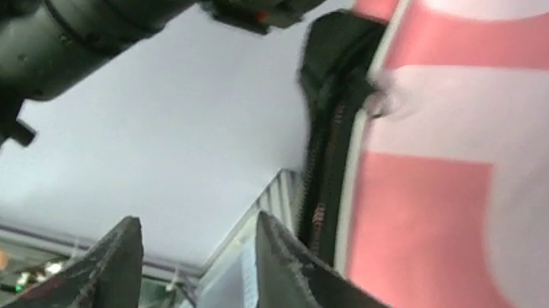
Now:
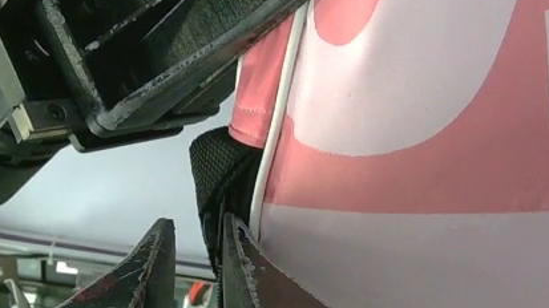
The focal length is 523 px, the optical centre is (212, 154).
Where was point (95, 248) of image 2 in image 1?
[29, 232]
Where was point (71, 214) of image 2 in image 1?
[12, 194]
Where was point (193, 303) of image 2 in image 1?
hidden
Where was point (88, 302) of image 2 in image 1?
on the gripper
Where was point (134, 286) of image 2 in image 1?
on the gripper
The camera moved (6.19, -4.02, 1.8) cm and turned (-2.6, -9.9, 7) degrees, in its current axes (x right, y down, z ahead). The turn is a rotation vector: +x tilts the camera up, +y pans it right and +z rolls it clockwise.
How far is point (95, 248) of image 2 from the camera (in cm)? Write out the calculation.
Match in image 1: (29, 232)
Lens distortion: small
Without the rotation = (29, 232) rotated by (2.6, 9.9, -7) degrees = (135, 220)
Disparity in x = 135 - 95 = 40 px
Pixels from centre = 135 - 212 = -77 px
Depth = (focal length * move right - pixels from centre * move ahead) / disparity = (523 * 6.19 - (-77) * 1.8) / 40 = (3237.37 - (-138.6)) / 40 = 3375.97 / 40 = 84.4 cm
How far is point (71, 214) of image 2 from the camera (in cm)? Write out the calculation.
Match in image 1: (12, 194)
Lens distortion: small
Without the rotation = (12, 194) rotated by (2.6, 9.9, -7) degrees = (115, 186)
Disparity in x = 115 - 71 = 44 px
Pixels from centre = 115 - 212 = -97 px
Depth = (focal length * move right - pixels from centre * move ahead) / disparity = (523 * 6.19 - (-97) * 1.8) / 44 = (3237.37 - (-174.6)) / 44 = 3411.97 / 44 = 77.5 cm
